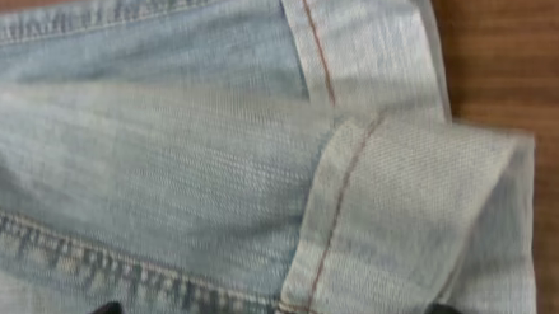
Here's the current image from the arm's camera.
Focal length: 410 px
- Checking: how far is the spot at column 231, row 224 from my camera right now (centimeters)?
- I'd estimate 11.6 cm.
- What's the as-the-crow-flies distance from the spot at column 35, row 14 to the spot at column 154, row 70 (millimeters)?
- Close to 61 mm.
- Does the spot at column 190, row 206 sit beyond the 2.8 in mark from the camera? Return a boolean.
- true
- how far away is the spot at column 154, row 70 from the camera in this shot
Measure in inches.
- Its depth is about 5.7 in.
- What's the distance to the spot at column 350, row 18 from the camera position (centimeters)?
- Its depth is about 11.0 cm.
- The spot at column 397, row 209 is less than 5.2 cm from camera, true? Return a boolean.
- false
